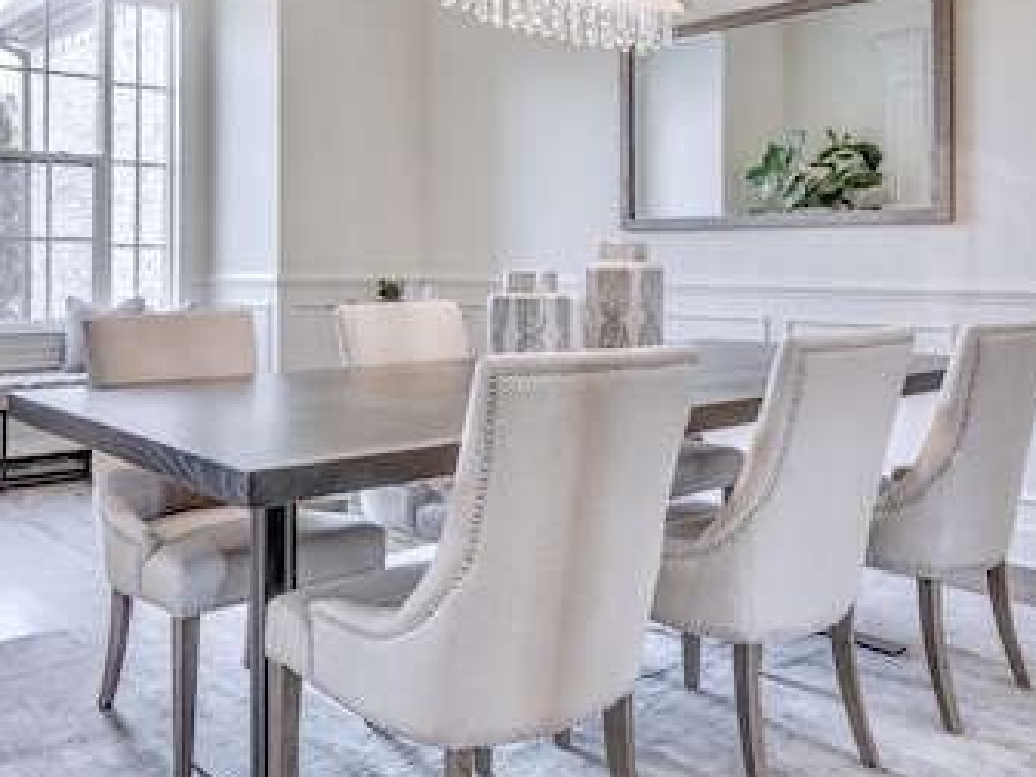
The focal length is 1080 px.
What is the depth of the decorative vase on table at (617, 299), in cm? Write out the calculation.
Edges: (625, 236), (625, 348)
True size ~ 26.9 cm
Size in pixels = 348 - 236 = 112 px
Distance from the camera = focal length * true size / size in pixels = 1080 * 26.9 / 112 = 259.4 cm
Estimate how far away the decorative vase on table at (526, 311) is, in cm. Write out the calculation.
Edges: (487, 311), (573, 311)
True size ~ 20.0 cm
Size in pixels = 573 - 487 = 86 px
Distance from the camera = focal length * true size / size in pixels = 1080 * 20.0 / 86 = 251.2 cm
